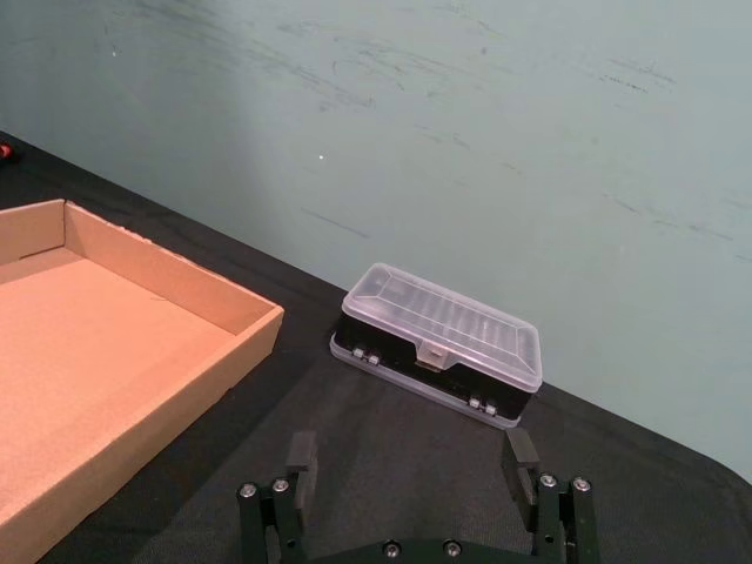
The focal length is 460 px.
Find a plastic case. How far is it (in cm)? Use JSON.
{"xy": [448, 347], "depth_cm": 32.7}
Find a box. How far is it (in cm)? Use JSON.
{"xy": [123, 337], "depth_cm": 30.1}
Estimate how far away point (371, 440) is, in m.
0.293
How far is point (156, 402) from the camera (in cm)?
21.3
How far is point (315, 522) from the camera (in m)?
0.232
